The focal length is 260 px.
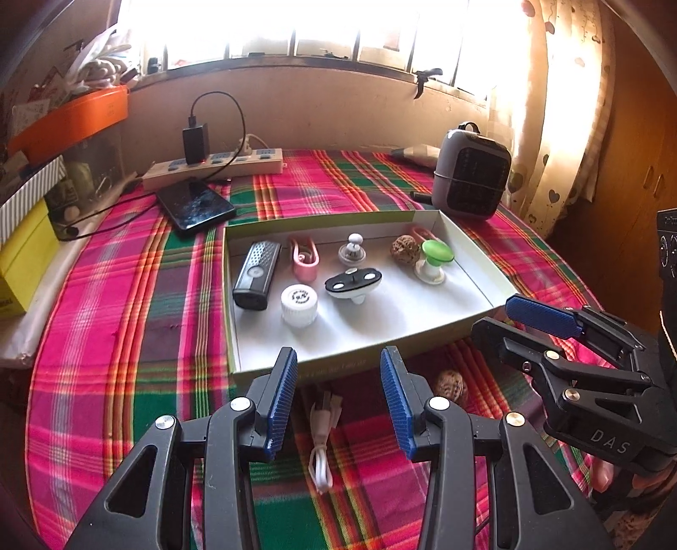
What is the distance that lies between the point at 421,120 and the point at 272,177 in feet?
1.43

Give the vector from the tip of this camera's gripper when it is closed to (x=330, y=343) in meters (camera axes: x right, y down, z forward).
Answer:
(-0.006, 0.006, 0.056)

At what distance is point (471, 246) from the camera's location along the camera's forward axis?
0.822ft

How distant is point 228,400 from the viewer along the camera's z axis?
14.7 cm

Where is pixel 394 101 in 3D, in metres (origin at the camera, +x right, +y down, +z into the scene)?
(0.134, -0.446, 0.498)

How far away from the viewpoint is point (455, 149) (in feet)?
0.95

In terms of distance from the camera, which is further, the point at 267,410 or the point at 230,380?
the point at 230,380

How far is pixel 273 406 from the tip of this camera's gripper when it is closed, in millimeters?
57

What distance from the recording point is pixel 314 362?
5.47 inches

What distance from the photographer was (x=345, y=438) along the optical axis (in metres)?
0.14

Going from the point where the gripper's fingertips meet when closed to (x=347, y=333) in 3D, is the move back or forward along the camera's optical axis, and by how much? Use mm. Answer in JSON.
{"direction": "forward", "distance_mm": 64}

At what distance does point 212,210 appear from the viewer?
0.28m

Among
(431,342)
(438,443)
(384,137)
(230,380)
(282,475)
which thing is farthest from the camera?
(384,137)

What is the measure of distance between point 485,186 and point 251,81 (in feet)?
1.61

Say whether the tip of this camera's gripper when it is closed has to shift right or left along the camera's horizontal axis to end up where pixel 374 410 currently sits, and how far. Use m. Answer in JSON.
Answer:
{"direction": "right", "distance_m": 0.024}

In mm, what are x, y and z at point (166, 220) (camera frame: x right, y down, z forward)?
(-225, -88, 278)

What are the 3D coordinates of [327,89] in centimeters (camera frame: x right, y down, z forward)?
(-2.5, -43.4, 45.0)

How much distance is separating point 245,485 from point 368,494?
104mm

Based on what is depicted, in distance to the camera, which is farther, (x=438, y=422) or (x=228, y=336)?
(x=228, y=336)

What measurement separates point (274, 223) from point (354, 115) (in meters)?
0.45

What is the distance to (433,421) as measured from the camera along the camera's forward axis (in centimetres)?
7.1

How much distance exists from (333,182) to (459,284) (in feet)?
0.84

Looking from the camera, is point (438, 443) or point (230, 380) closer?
point (438, 443)

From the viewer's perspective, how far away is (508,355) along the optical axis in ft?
0.34

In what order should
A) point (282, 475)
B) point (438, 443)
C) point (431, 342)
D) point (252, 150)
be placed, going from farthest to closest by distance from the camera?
point (252, 150) > point (431, 342) > point (282, 475) > point (438, 443)

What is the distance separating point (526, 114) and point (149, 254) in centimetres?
67.8

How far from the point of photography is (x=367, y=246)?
0.897 ft
